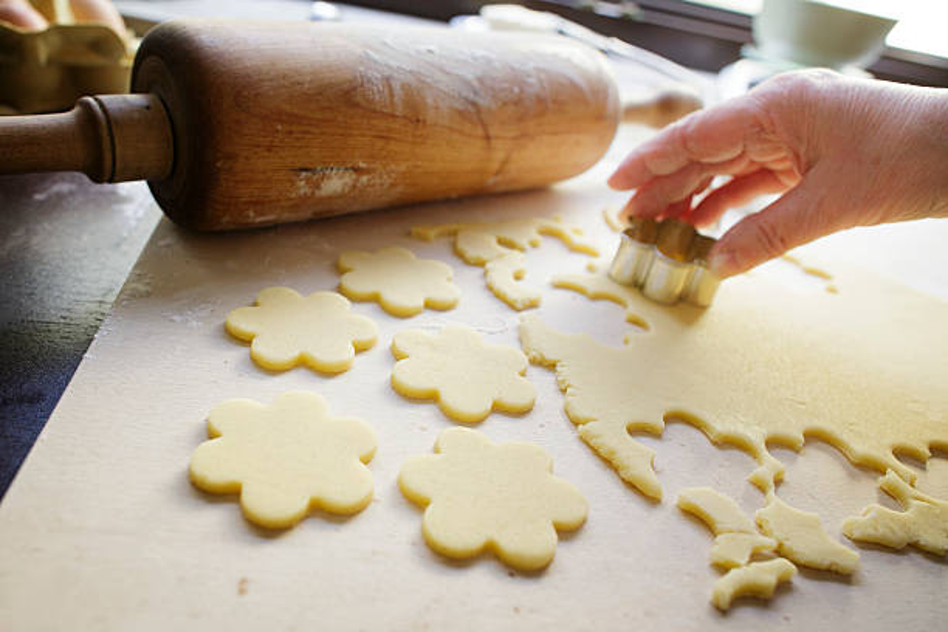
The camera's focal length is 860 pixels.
Q1. Tell me the distance from the camera to the flower-shaped dough cutout at (491, 499). I need it in centimetres. Answer in a sentence.
A1. From where the picture was taken, the flower-shaped dough cutout at (491, 499) is about 26.0 cm away.

Q2. I'm trying to figure out how much farther back the spot at pixel (645, 109) is than the metal cookie cutter at (665, 262). Any idea in centimetres? Answer in a sentence.
A2. The depth gap between the metal cookie cutter at (665, 262) and the farther spot at pixel (645, 109) is 13.0 cm.

Q3. Kindly provide the distance between the spot at pixel (645, 109) and the metal cookie cutter at (665, 262). I need it in centimetres. Answer in a sentence.
A3. distance from the spot at pixel (645, 109) to the metal cookie cutter at (665, 262) is roughly 16.3 cm

Q4. Identify whichever of the spot at pixel (690, 135) and the spot at pixel (202, 168) lies farther from the camera. Answer in a sentence.
A4. Ranking the spot at pixel (690, 135) and the spot at pixel (202, 168) by depth, the farther comes out as the spot at pixel (690, 135).

Q5. what depth is the spot at pixel (862, 206) at
I need it in centimetres. Answer in a sentence.
A5. The distance from the camera to the spot at pixel (862, 206) is 32.6 cm.

Q6. Based on this photo, what's the distance between the flower-shaped dough cutout at (491, 499) and the spot at pixel (862, 206) in centimetres? Answer in a sentence.
A6. As the crow flies, the flower-shaped dough cutout at (491, 499) to the spot at pixel (862, 206) is 18.5 cm.

